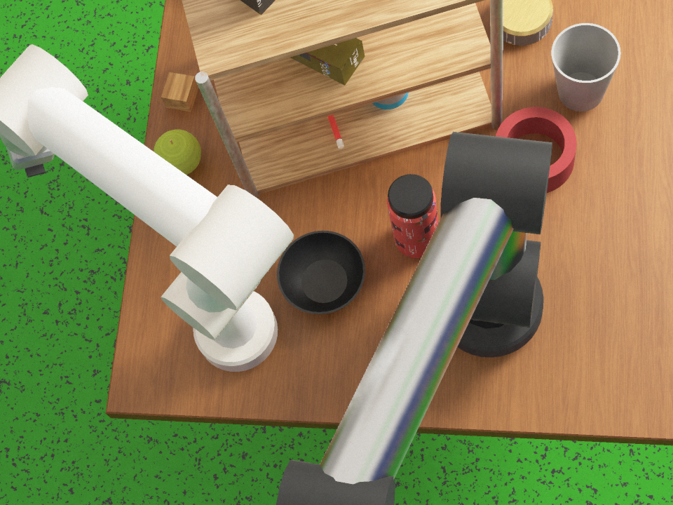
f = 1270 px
- Give the depth of the bowl seen at 321,272 relative to the camera. Answer in m. Digits only.
= 1.69
- Is the jar seen at 412,214 more remote from the camera than the block seen at 179,92?
= No
- Depth to the cup seen at 584,62, please. Answer in m. Digits only.
= 1.73
